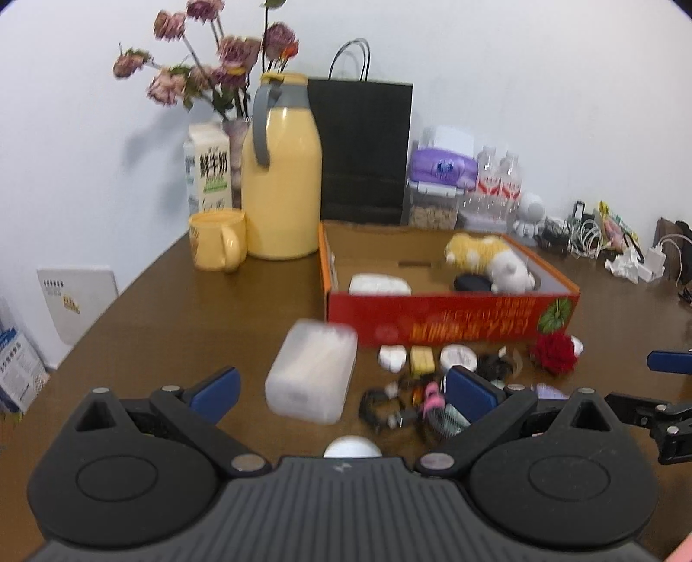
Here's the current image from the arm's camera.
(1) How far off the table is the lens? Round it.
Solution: The camera is at 22 centimeters.
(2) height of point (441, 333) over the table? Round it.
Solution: It's 2 centimeters up.
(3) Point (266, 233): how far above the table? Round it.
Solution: It's 5 centimeters up.
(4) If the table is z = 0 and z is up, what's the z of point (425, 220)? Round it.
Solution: Its height is 5 centimeters.
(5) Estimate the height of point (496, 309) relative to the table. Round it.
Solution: It's 5 centimeters up.
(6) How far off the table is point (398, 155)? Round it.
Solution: Its height is 17 centimeters.
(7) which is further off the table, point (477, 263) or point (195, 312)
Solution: Point (477, 263) is higher.
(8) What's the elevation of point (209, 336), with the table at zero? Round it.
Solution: Its height is 0 centimeters.
